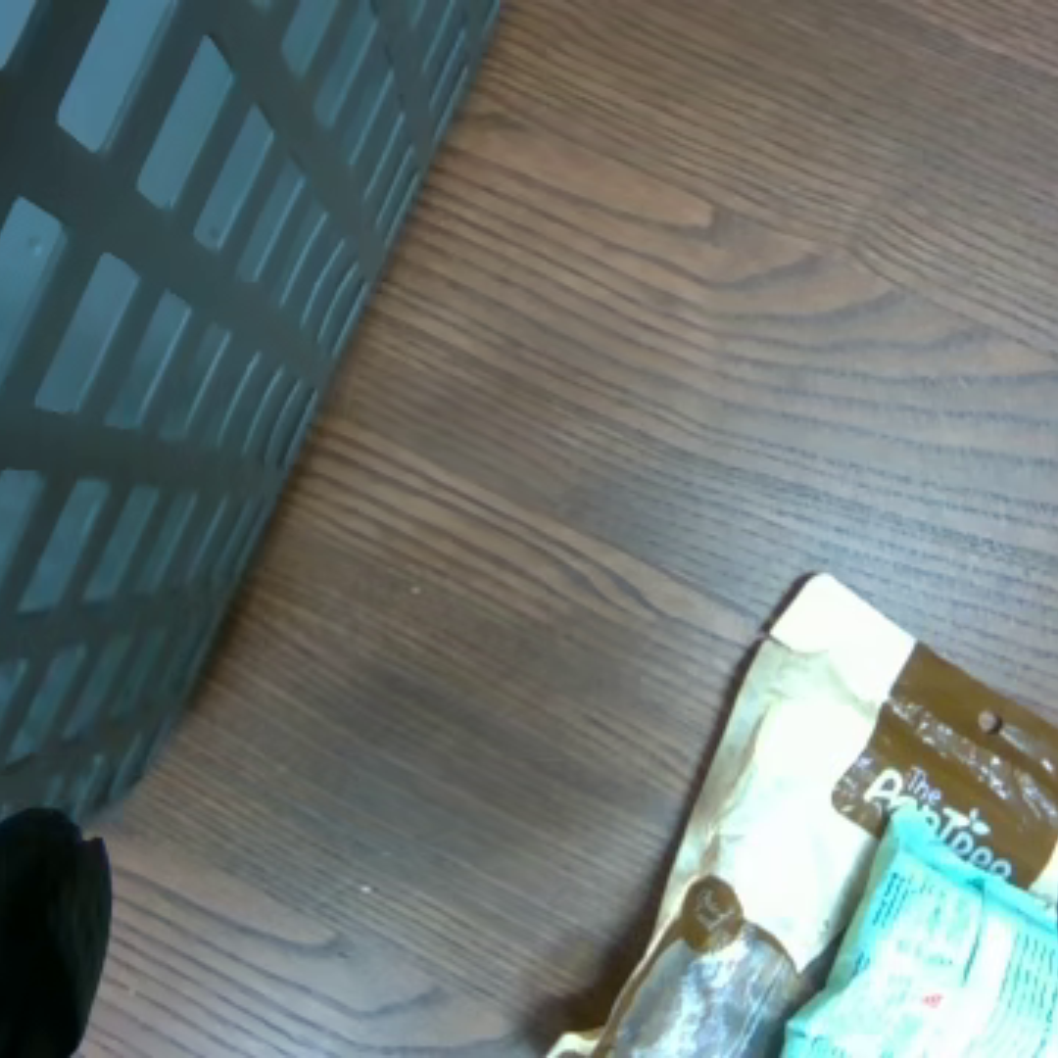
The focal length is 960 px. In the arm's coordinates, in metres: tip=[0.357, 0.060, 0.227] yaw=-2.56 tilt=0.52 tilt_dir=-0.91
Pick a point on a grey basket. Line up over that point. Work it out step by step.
Grey basket: at (86, 342)
Going straight down, the gripper lands at: (580, 669)
Error right in the picture: about -0.082 m
Error up in the picture: about 0.068 m
Picture right, in the arm's axes = (cos(yaw), sin(yaw)) = (cos(-2.56), sin(-2.56)) = (-0.836, -0.549)
Picture up, in the arm's axes = (-sin(yaw), cos(yaw)) = (0.549, -0.836)
Move = error right * picture right + error up * picture up = -0.082 * (-0.836, -0.549) + 0.068 * (0.549, -0.836) = (0.106, -0.012) m
Target = tip + move = (0.357, 0.060) + (0.106, -0.012) = (0.463, 0.048) m
Length of the move = sqrt(0.106^2 + (-0.012)^2) = 0.107 m
Lined up to begin with (within 0.02 m)? 0.107 >= 0.02, so no
